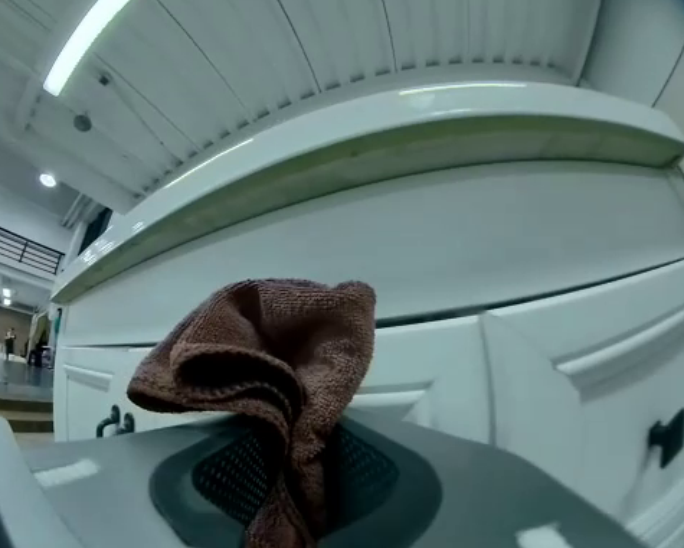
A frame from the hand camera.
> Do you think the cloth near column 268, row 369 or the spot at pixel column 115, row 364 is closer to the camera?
The nearer one is the cloth near column 268, row 369.
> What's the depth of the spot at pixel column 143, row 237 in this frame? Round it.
Somewhere near 15 centimetres.
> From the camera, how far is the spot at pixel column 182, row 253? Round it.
The depth is 17 centimetres.
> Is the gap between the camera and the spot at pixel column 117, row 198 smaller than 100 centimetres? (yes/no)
no
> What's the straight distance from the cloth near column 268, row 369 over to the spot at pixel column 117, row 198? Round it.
About 378 centimetres, straight-line.
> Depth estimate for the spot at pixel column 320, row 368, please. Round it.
It's roughly 8 centimetres from the lens.
